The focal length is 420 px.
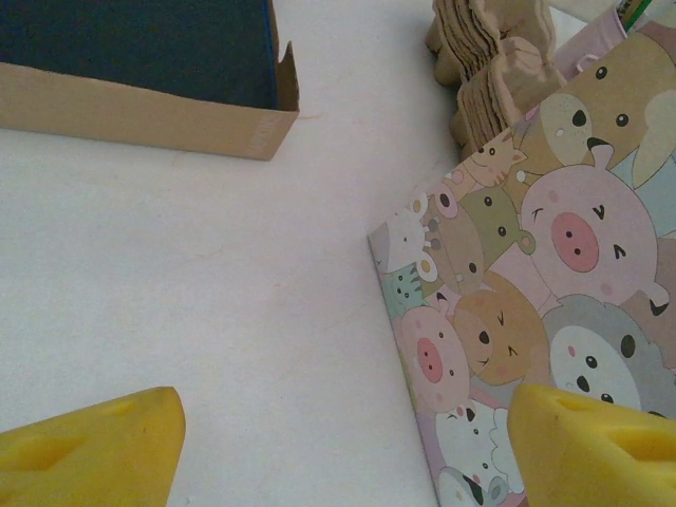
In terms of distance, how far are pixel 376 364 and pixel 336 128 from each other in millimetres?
192

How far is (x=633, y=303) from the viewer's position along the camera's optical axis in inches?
6.33

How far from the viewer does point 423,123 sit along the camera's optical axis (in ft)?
1.302

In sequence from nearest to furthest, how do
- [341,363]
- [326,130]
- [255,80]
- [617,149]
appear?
[617,149] < [341,363] < [255,80] < [326,130]

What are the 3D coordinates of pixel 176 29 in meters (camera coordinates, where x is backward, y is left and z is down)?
(-0.285, 0.112, -0.155)

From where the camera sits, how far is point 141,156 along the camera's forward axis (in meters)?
0.263

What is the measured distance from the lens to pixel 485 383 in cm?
23.3

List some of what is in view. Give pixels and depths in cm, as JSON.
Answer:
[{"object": "bag", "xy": [528, 296], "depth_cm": 20.3}]

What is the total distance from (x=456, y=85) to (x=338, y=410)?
13.18 inches

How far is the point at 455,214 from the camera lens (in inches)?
9.49

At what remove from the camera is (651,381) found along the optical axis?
158mm

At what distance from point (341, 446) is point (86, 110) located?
0.247 metres

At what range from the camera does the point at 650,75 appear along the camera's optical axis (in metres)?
0.147

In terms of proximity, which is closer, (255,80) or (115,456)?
(115,456)

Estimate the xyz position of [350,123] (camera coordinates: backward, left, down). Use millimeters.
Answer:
(-354, -10, -111)

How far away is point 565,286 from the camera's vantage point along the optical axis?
0.185 m

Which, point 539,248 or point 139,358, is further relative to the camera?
point 139,358

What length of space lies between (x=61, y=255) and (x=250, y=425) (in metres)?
0.142
